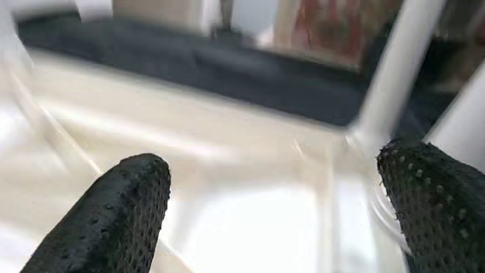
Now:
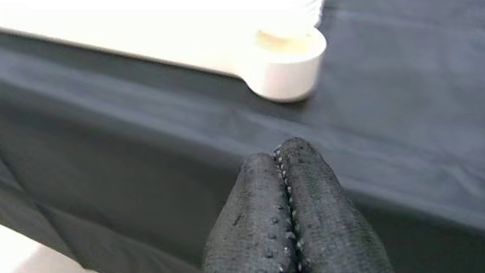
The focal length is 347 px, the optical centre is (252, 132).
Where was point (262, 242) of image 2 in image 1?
moved
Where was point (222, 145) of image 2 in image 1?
out of view
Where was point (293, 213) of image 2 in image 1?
on the gripper
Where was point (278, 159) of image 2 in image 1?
on the gripper
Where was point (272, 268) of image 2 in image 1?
moved
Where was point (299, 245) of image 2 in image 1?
on the gripper
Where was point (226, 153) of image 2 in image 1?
out of view
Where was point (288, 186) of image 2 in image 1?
on the gripper
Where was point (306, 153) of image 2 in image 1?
on the gripper
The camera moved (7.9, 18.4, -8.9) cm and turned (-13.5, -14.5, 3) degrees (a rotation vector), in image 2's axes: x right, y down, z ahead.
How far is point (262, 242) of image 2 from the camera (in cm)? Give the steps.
Match in image 1: it moved, so can't triangulate
Depth: about 6.1 cm
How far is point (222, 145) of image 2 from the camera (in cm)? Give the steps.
Match in image 1: out of view, so can't triangulate
Depth: about 20.5 cm
